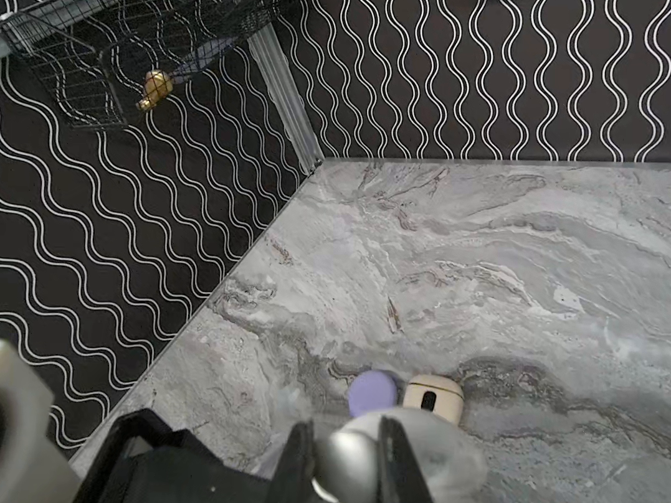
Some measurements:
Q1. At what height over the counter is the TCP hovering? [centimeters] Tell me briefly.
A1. I'd estimate 29.4 centimetres.

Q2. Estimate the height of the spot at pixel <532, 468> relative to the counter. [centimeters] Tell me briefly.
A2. Its height is 0.0 centimetres.

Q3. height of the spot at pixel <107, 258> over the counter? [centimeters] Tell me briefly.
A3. It's 12.1 centimetres up.

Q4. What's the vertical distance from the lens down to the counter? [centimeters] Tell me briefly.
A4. The camera is at 38.4 centimetres.

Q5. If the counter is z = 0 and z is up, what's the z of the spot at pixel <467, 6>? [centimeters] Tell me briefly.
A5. Its height is 21.1 centimetres.

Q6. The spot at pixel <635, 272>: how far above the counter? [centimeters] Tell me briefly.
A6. Its height is 0.0 centimetres.

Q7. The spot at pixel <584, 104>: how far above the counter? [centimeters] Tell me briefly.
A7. It's 6.4 centimetres up.

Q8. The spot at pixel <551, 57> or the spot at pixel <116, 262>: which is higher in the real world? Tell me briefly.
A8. It's the spot at pixel <551, 57>.

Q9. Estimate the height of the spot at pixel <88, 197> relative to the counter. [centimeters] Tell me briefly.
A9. It's 19.7 centimetres up.

